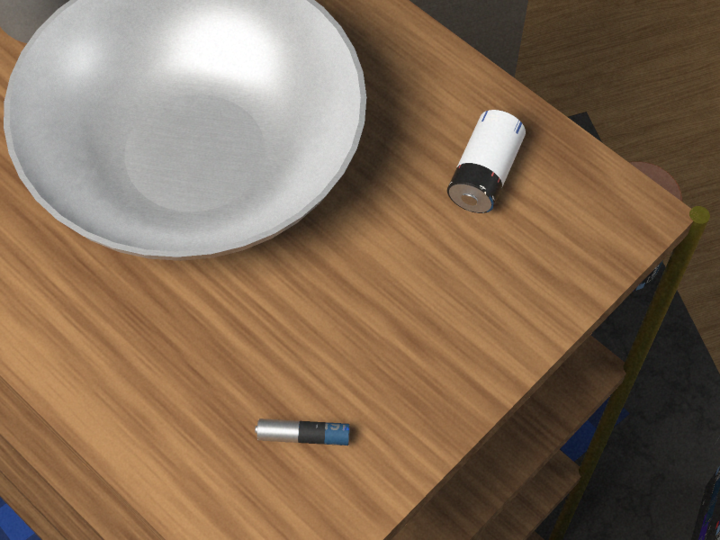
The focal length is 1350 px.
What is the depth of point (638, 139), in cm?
260.0
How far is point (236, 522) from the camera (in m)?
0.630
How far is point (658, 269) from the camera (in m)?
1.353
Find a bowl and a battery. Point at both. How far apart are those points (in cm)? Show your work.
Bowl: at (184, 121), depth ≈ 73.4 cm
Battery: at (302, 432), depth ≈ 64.1 cm
Gap across the image ≈ 17.2 cm
Depth gap = 73.4 - 64.1 = 9.3 cm
Total distance = √(gap across the image² + depth gap²) = √(17.2² + 9.3²) = 19.6 cm
